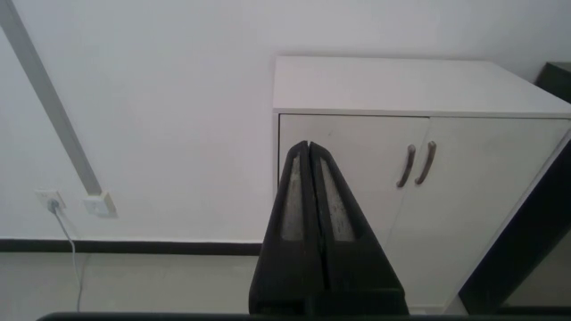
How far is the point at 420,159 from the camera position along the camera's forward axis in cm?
46.4

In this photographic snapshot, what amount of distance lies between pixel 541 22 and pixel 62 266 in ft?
4.788

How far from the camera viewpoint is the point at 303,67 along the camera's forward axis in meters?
0.543

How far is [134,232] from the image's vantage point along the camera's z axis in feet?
3.076

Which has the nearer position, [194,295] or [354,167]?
[354,167]

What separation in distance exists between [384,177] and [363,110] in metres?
0.134

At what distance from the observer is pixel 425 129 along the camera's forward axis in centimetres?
43.2

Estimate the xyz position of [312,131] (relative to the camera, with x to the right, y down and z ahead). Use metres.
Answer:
(0.041, -0.048, 0.423)

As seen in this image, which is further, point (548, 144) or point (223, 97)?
point (223, 97)

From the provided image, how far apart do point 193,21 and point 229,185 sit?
42.2 centimetres

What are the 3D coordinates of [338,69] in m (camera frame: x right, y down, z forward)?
(0.101, -0.179, 0.543)

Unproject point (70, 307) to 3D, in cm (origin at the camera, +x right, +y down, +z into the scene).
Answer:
(-62.9, 41.9, 84.5)

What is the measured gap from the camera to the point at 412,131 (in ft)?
1.420

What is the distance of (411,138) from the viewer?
0.440 meters

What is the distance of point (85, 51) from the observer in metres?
0.603

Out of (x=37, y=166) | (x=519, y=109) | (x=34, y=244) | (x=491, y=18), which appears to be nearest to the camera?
(x=519, y=109)

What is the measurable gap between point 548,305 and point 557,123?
25.04 inches

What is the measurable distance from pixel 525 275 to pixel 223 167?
76.8cm

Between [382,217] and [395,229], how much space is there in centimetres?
4.9

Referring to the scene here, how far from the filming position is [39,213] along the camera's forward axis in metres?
0.887

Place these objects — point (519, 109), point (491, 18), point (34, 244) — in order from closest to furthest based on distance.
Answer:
point (519, 109), point (491, 18), point (34, 244)

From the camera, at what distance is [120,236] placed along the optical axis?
948 mm
